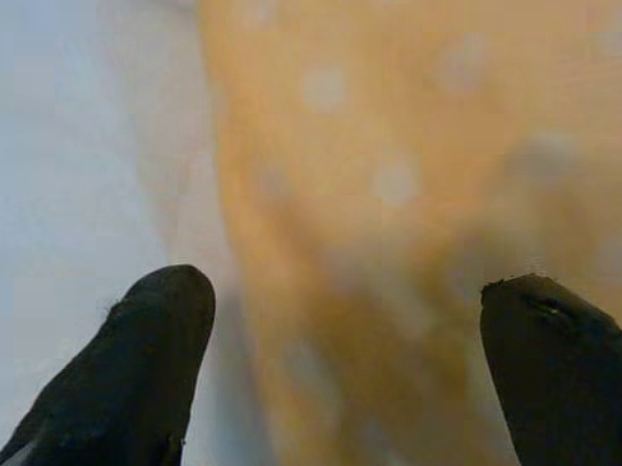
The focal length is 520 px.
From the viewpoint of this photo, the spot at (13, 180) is 16.2 cm away.
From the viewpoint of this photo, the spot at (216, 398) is 13.0 cm away.
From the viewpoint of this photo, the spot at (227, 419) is 12.9 cm away.
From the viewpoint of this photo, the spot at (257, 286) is 13.2 cm away.
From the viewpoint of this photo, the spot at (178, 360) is 7.8 cm away.
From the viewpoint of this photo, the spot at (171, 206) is 15.5 cm away.
